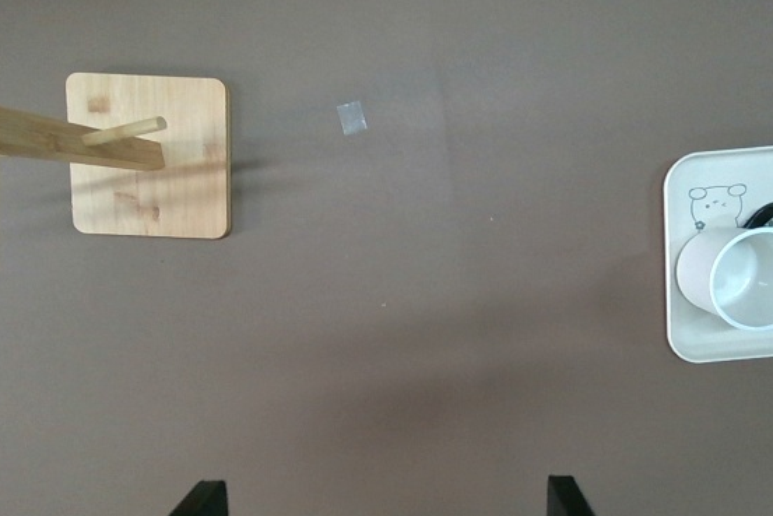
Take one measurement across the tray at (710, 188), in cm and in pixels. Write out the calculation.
Physical span ≈ 22.0 cm
Edge pixels: (764, 147), (771, 355)
Apparent span = √((771 − 764)² + (355 − 147)²) = 208 px
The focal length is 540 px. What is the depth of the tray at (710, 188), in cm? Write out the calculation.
Depth = focal length × physical span / apparent span = 540 × 22.0 / 208 = 57.1 cm
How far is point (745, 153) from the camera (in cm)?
54.9
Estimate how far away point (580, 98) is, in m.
0.544
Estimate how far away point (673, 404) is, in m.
0.590
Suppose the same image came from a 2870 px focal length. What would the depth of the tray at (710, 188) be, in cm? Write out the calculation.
Depth = focal length × physical span / apparent span = 2870 × 22.0 / 208 = 303.6 cm
